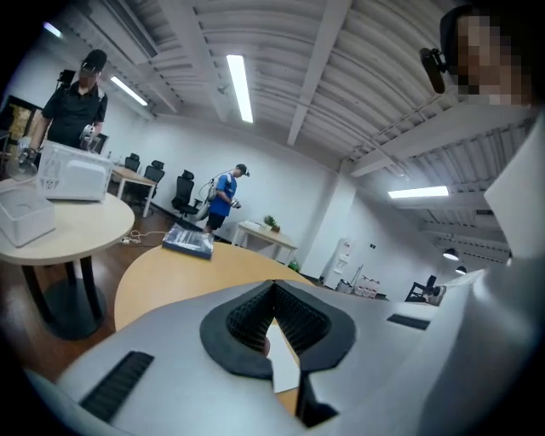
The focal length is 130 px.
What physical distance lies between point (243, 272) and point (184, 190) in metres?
2.661

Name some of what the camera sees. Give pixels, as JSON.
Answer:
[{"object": "white page", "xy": [283, 364]}]

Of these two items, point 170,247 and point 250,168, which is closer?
point 170,247

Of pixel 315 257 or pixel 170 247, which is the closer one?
pixel 170 247

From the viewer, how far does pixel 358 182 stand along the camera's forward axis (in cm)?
272.5

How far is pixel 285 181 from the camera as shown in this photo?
2.839 meters

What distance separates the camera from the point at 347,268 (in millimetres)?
3050

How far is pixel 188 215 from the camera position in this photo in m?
2.738

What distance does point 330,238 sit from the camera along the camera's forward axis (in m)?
2.750

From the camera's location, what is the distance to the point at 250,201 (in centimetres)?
284.7

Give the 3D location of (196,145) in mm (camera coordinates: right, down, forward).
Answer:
(-1925, -1834, 2685)

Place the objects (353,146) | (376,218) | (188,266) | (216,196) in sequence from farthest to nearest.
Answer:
(376,218), (353,146), (216,196), (188,266)

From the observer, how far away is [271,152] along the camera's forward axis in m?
2.776

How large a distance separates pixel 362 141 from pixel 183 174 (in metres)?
3.685

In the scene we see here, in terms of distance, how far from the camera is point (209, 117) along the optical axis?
2.616m

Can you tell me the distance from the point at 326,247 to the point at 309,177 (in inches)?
65.18

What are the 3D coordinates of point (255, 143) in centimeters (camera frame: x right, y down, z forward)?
(-40.4, -175.4, 274.7)

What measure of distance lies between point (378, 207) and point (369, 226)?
0.613 meters
